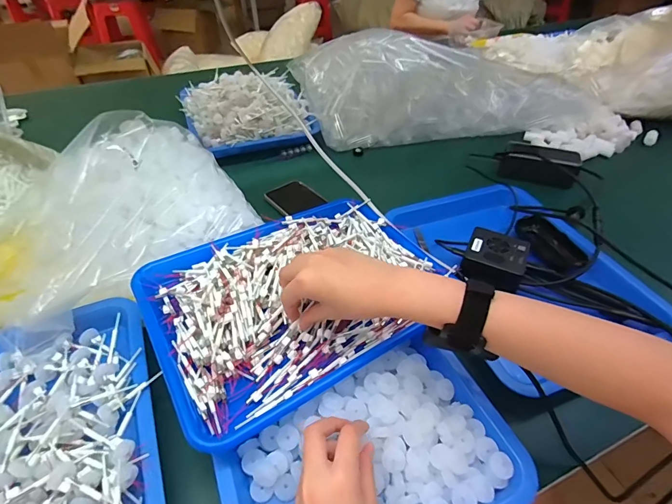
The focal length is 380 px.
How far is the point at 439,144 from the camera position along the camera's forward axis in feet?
2.623

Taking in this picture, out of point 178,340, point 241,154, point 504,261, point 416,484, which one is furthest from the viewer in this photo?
point 241,154

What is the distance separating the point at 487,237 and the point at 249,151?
47.8cm

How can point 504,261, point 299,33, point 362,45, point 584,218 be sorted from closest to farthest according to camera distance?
point 504,261, point 584,218, point 362,45, point 299,33

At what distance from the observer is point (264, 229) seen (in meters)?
0.513

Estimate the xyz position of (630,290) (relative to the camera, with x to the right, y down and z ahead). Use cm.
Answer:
(40.0, 5.2, 52.1)

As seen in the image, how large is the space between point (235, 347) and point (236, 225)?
0.188 metres

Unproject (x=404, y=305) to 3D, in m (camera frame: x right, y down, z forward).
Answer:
(0.059, 0.046, 0.331)

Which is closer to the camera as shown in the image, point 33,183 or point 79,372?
point 79,372

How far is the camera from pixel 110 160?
52.7cm

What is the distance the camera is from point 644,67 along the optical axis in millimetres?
877

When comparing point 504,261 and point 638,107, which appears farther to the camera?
point 638,107

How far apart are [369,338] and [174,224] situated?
296 millimetres

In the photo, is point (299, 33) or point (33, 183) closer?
point (33, 183)

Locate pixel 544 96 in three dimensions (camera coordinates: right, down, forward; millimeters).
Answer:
(443, -331, 816)

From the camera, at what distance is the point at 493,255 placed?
0.510m

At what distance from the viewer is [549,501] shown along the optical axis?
48.6cm

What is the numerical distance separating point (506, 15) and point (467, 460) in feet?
8.757

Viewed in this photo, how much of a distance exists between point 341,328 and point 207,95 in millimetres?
638

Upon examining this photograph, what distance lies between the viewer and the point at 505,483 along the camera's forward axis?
347 mm

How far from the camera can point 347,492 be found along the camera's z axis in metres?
0.275

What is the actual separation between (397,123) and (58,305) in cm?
64.5

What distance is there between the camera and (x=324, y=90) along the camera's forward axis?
82.7cm
